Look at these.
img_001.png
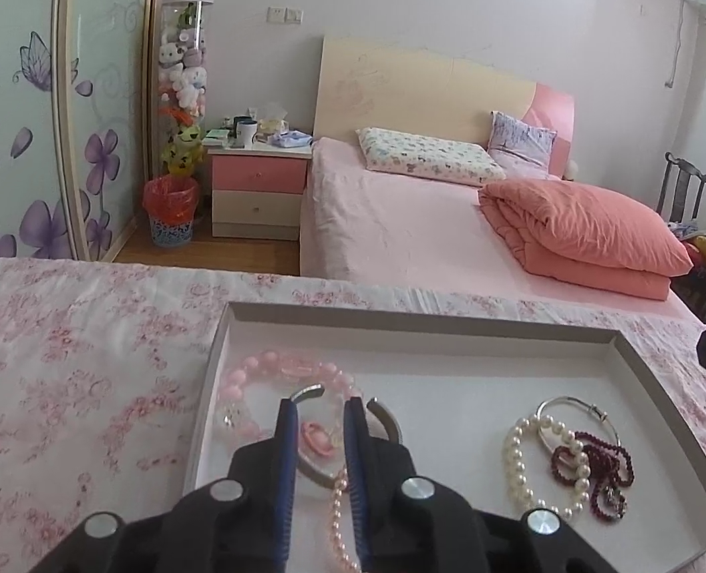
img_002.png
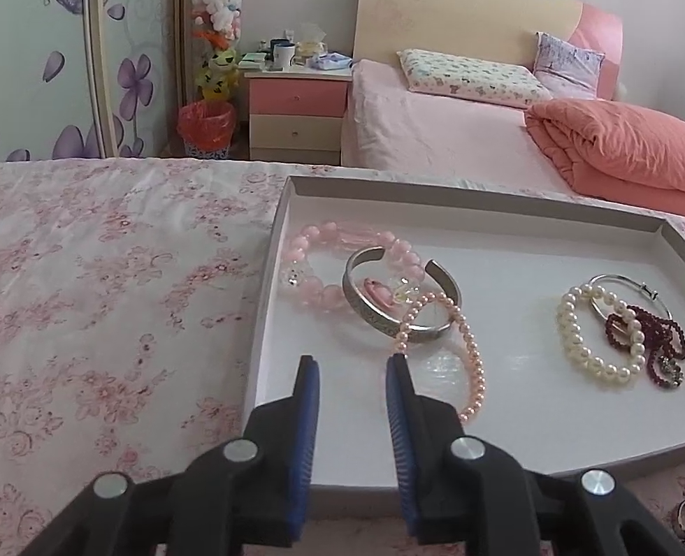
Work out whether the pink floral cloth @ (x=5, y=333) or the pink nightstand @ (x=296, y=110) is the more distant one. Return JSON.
{"result": "pink nightstand"}

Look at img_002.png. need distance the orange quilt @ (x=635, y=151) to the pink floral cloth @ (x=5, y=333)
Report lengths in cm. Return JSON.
{"result_cm": 132.5}

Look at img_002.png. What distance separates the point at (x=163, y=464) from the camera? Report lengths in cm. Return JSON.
{"result_cm": 15.5}

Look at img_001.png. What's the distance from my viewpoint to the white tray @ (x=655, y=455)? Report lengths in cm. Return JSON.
{"result_cm": 22.9}

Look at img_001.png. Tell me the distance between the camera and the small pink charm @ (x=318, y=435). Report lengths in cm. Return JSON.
{"result_cm": 20.2}

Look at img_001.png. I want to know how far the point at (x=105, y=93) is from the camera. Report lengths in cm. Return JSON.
{"result_cm": 132.3}

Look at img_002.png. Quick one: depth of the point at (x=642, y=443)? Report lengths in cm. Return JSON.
{"result_cm": 17.2}

